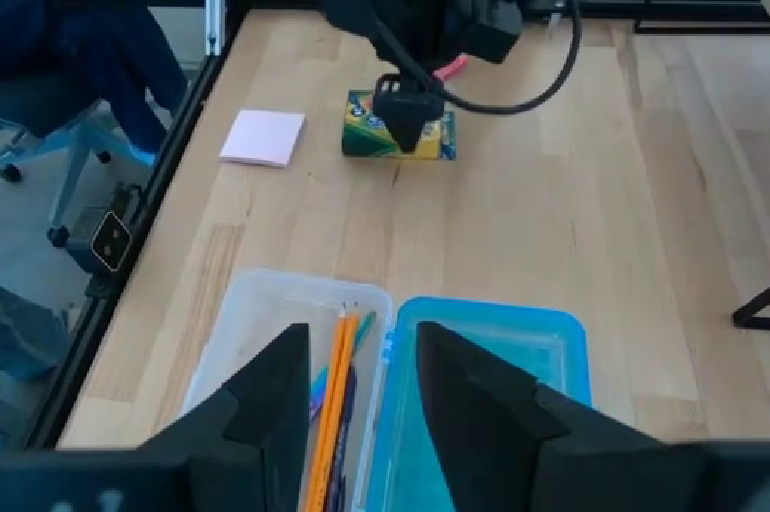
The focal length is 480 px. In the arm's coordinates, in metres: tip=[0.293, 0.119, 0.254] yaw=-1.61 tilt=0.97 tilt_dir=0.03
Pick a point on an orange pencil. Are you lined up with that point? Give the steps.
Orange pencil: at (333, 398)
Going straight down, the gripper lands at: (376, 509)
Offset right in the picture ≈ -0.027 m
Offset up in the picture ≈ 0.073 m
Picture right, in the arm's axes = (cos(yaw), sin(yaw)) = (cos(-1.61), sin(-1.61)) = (-0.039, -0.999)
Picture up, in the arm's axes = (-sin(yaw), cos(yaw)) = (0.999, -0.039)
Move = offset right × picture right + offset up × picture up = -0.027 × (-0.039, -0.999) + 0.073 × (0.999, -0.039) = (0.074, 0.024) m
Target = tip + move = (0.293, 0.119) + (0.074, 0.024) = (0.367, 0.143) m
Distance to move = √(0.074² + 0.024²) = 0.078 m
Lined up (within 0.02 m)? 0.078 ≥ 0.02, so no
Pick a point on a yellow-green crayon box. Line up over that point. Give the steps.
Yellow-green crayon box: at (366, 138)
Going straight down, the gripper lands at: (376, 509)
Offset right in the picture ≈ 0.012 m (as if seen from straight overhead; perspective puts the point's pixel left of the landing spot)
Offset up in the picture ≈ 0.336 m
Picture right, in the arm's axes = (cos(yaw), sin(yaw)) = (cos(-1.61), sin(-1.61)) = (-0.039, -0.999)
Picture up, in the arm's axes = (-sin(yaw), cos(yaw)) = (0.999, -0.039)
Move = offset right × picture right + offset up × picture up = 0.012 × (-0.039, -0.999) + 0.336 × (0.999, -0.039) = (0.335, -0.025) m
Target = tip + move = (0.293, 0.119) + (0.335, -0.025) = (0.628, 0.094) m
Distance to move = √(0.335² + (-0.025)²) = 0.336 m
Already lined up (within 0.02 m)? 0.336 ≥ 0.02, so no
